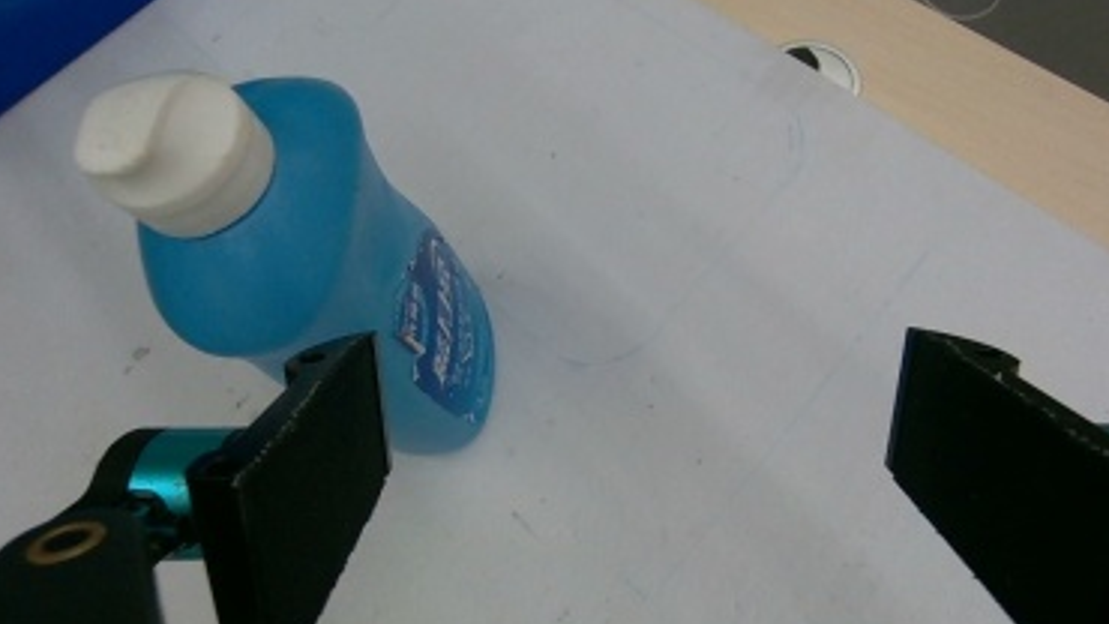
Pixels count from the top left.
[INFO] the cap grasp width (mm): 30
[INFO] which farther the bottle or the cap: bottle
